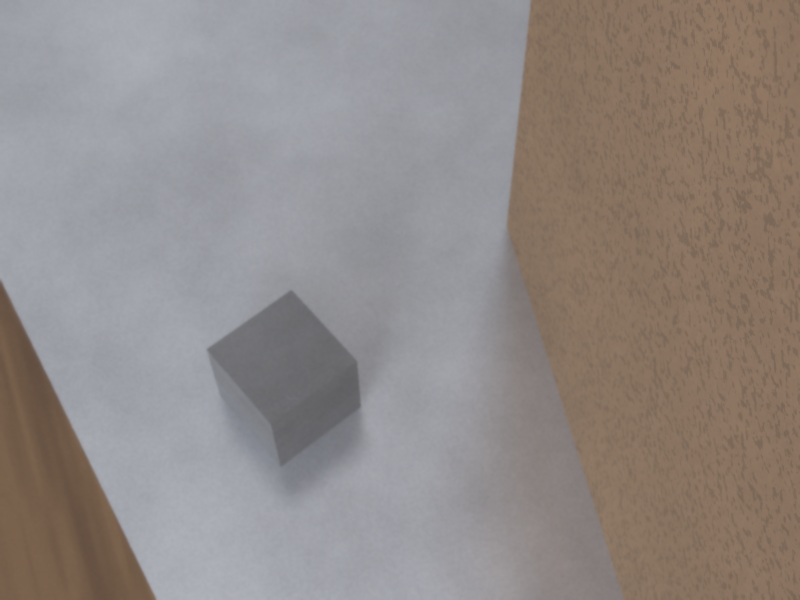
<question>What's the z-distance of the cube at (286, 377) from the camera? Roughly is fine.</question>
<answer>12in</answer>
<question>How far away from the viewer does point (567, 81) sit? Roughly is fine.</question>
<answer>10in</answer>
<question>If you measured straight from point (386, 103) to the cube at (286, 377) with a ruler, what would you get? Roughly is fine.</question>
<answer>4in</answer>
<question>How far does point (645, 527) lie from the point of view of this shot? Roughly is fine.</question>
<answer>10in</answer>
